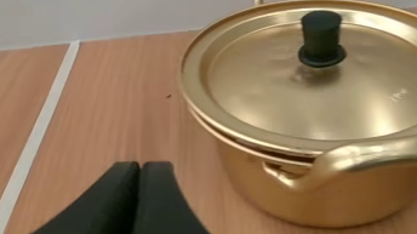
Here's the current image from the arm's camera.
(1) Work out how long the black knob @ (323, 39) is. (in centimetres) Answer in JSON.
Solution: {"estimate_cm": 3.2}
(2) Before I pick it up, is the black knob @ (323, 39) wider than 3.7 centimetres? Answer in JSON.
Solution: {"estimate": false}
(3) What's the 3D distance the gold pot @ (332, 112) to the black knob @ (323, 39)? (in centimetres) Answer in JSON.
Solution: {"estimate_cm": 4.3}
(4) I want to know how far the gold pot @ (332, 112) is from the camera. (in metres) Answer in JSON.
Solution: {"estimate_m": 0.241}
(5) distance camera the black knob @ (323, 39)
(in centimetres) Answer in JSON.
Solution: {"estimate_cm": 26.1}
